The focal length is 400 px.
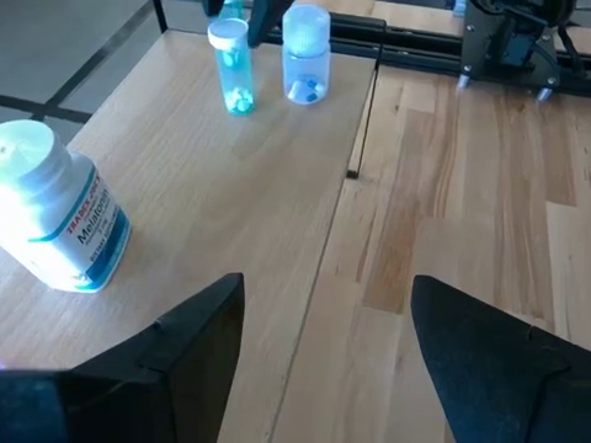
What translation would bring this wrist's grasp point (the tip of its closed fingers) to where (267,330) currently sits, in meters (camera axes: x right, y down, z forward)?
(-0.025, 0.036, 0.094)

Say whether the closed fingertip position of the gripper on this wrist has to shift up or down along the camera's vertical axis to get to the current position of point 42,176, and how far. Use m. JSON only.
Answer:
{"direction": "up", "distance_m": 0.038}

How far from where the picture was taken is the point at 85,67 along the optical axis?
6.594 ft

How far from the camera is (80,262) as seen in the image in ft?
0.644

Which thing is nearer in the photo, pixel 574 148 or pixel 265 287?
pixel 265 287

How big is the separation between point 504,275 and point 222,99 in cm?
30.6

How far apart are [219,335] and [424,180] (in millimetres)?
414

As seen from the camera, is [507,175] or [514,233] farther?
[507,175]

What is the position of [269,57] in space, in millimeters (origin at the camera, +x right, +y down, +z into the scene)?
(-23, -141, 343)

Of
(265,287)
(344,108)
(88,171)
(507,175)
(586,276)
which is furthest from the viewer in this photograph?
(507,175)

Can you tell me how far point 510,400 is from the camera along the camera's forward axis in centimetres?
6.7

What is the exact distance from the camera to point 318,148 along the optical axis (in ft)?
0.914

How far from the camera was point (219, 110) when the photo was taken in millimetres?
304

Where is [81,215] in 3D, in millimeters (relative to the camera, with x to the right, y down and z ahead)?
(-100, -3, 187)

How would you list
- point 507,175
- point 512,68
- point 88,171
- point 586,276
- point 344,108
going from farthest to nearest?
point 512,68, point 507,175, point 586,276, point 344,108, point 88,171

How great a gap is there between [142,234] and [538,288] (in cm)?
35.3

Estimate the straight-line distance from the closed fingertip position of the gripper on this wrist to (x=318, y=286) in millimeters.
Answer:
275

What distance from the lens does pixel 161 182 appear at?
26.3cm

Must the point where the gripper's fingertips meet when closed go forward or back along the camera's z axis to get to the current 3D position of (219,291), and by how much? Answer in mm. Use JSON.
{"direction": "back", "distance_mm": 18}

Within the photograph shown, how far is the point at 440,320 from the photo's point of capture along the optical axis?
90 millimetres

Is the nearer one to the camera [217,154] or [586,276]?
[217,154]

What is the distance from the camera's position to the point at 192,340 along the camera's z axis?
0.222ft

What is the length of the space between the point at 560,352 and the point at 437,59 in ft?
1.899

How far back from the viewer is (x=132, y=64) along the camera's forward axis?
2005 mm

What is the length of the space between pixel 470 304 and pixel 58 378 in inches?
3.08

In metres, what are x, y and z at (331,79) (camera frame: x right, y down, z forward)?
(0.030, -0.115, 0.324)

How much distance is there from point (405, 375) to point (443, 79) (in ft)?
1.383
